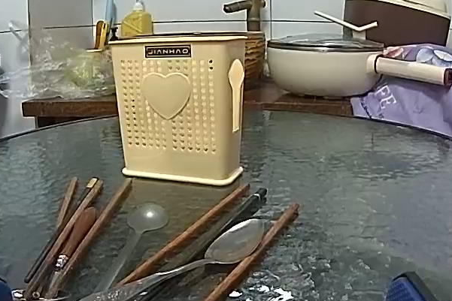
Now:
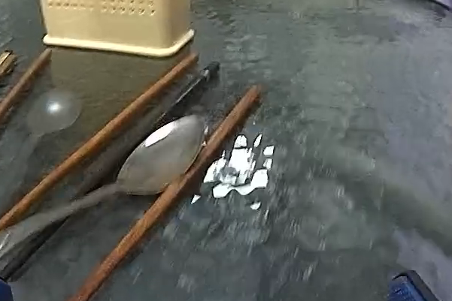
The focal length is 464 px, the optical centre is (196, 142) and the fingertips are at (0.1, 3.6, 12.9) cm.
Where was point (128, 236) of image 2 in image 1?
[218, 287]
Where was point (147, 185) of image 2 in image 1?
[228, 258]
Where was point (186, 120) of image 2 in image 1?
[251, 221]
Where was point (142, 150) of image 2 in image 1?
[221, 239]
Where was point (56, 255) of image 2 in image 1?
out of view
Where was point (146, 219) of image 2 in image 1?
[231, 276]
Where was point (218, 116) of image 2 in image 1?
[272, 219]
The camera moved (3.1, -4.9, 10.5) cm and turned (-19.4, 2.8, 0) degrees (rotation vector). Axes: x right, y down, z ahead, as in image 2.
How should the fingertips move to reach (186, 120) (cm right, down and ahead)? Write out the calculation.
Same point in image 1: (251, 221)
Lens distortion: small
Corrected for the turn = (251, 221) rotated by (19.4, -2.8, 0) degrees = (228, 62)
Disparity in y = 62 - 120 = -58 px
Pixels from centre = 62 - 142 = -80 px
Depth = (focal length * move down - pixels from centre * move ahead) / disparity = (464 * (-4.9) - (-80) * 10.5) / (-58) = (-2273.6 - (-840)) / (-58) = -1433.6 / (-58) = 24.7 cm
Right of the camera = (x - centre x) * depth / focal length = (186 - 196) * 24.7 / 464 = -0.5 cm
Down from the camera = (y - centre y) * depth / focal length = (120 - 142) * 24.7 / 464 = -1.2 cm
From the fingertips = (right, down, depth) - fingertips = (-0.5, -1.2, 24.7) - (0.1, 3.6, 12.9) = (-0.6, -4.8, 11.8) cm
Between the fingers? no
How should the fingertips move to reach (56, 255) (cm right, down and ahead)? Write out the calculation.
Same point in image 1: out of view, so can't triangulate
Depth by eye: about 19.7 cm
Right of the camera: about -6.3 cm
Down from the camera: about 5.1 cm
From the fingertips = (right, down, depth) - fingertips = (-6.3, 5.1, 19.7) - (0.1, 3.6, 12.9) = (-6.4, 1.5, 6.8) cm
Between the fingers? no
